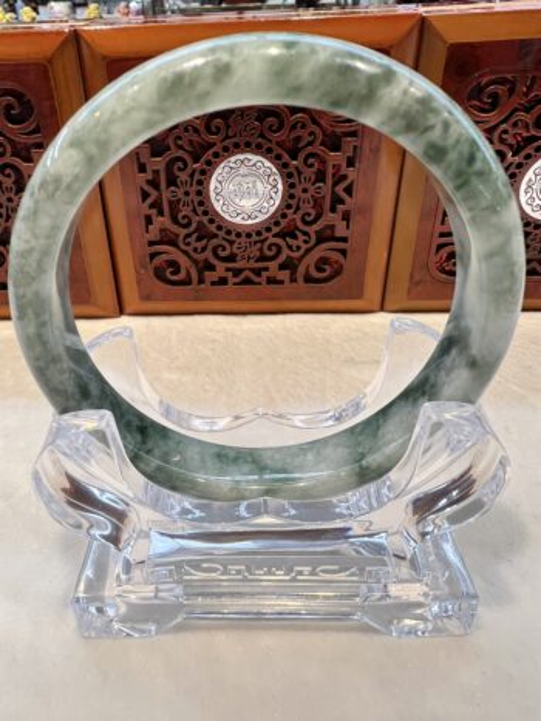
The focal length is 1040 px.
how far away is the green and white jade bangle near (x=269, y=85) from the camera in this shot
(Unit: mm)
approximately 138 millimetres
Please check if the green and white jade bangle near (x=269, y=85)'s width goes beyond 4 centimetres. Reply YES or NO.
YES
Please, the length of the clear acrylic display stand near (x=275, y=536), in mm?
approximately 66 millimetres
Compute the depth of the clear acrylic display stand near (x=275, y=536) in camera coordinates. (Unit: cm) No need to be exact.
approximately 16 centimetres
